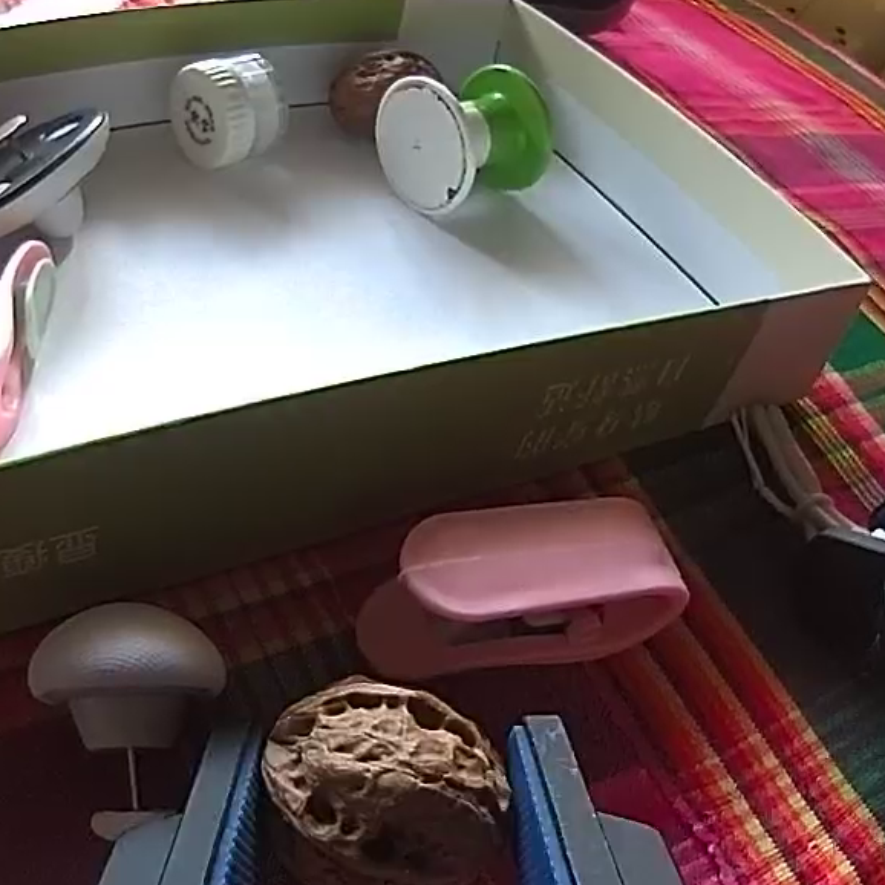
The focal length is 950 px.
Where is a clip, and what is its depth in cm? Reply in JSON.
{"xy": [541, 579], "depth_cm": 13.0}
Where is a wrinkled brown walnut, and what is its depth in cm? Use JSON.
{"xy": [388, 793], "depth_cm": 10.3}
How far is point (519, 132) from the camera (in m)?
0.218
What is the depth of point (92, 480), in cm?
11.6
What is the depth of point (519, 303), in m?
0.206
